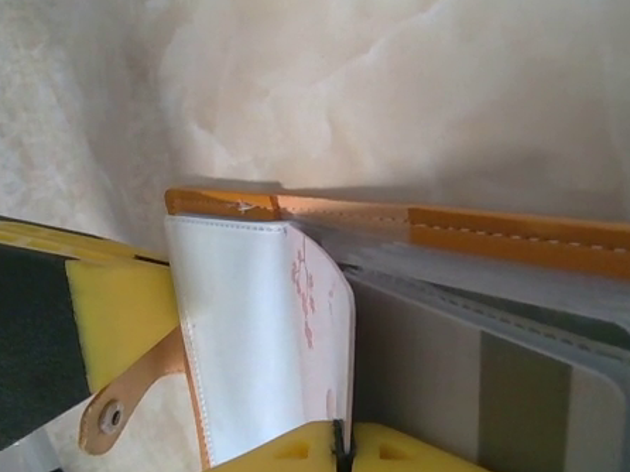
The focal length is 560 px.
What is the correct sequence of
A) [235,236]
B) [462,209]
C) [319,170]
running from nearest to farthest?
[462,209] → [319,170] → [235,236]

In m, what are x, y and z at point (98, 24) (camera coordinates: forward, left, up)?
(0.195, 0.074, 0.073)

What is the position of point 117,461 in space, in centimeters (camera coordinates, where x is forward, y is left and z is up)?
(31.0, 10.9, -12.5)

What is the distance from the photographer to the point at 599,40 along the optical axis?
6.7 cm

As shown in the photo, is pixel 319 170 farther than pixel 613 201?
Yes

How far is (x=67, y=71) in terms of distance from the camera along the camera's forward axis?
23.2 centimetres

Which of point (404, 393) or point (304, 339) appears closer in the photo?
point (404, 393)

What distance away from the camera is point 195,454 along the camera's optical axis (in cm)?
21.0

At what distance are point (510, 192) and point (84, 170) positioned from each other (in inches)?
8.12

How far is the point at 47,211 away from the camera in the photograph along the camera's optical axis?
1.011 feet

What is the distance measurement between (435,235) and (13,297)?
0.339 ft

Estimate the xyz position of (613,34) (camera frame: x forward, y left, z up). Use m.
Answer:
(0.065, -0.036, 0.024)

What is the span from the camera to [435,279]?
85mm

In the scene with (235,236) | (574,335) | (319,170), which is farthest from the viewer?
(235,236)

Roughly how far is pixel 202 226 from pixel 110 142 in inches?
3.37

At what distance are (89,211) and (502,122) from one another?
211 millimetres

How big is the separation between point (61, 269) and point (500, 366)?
111 mm

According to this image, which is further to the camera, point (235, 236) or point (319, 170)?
point (235, 236)

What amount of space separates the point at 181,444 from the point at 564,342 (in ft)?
0.616

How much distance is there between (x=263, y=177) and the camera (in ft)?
0.437

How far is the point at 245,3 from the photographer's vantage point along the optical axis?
12.4 centimetres

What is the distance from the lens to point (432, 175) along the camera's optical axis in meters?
0.093

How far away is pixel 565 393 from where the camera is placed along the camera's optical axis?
2.58 inches
